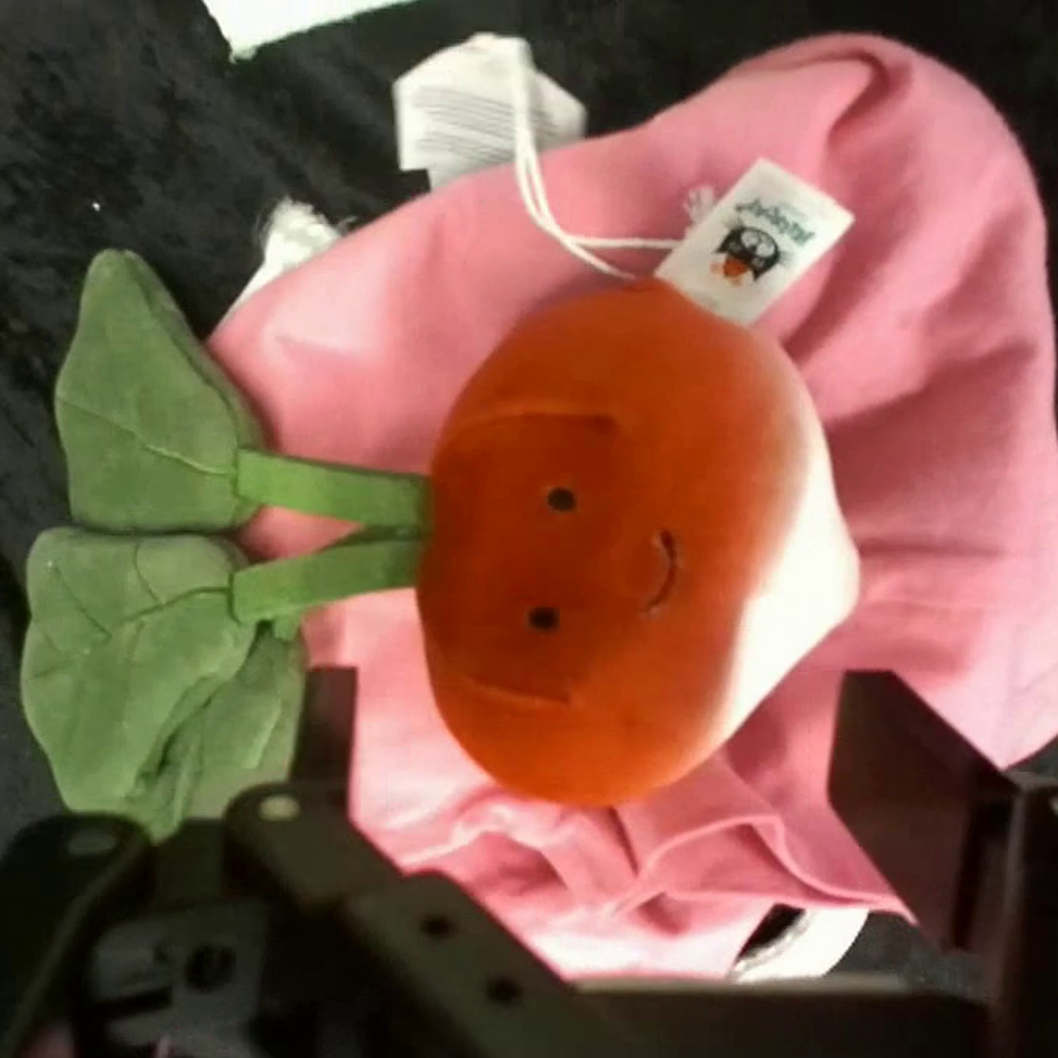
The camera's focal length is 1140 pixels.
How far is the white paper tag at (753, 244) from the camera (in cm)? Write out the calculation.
True size ≈ 1.8 cm
Endpoints: (715, 206), (792, 283)
Apparent size = sqrt((792 - 715)^2 + (283 - 206)^2) = 109 px
Depth = focal length * true size / apparent size = 1140 * 1.8 / 109 = 18.8 cm
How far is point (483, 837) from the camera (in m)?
0.23
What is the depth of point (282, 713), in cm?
21.4
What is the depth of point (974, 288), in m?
0.19
